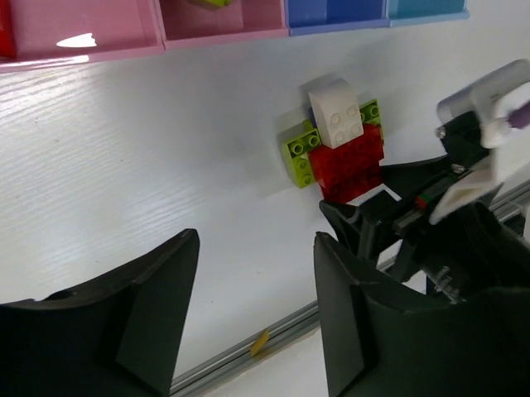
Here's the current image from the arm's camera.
1. 50 cm forward along the gripper axis — would that still leave it short of the blue bin at column 310, row 16? Answer yes or no.
No
2. What's the forward offset of the narrower pink bin at column 190, row 25 from the fingertips along the tool axis? Tell me briefly.
Something like 16.7 cm.
3. how far is the yellow-green lego at column 295, row 149 away from the gripper tips
Tell me briefly.
Looks like 16.3 cm.
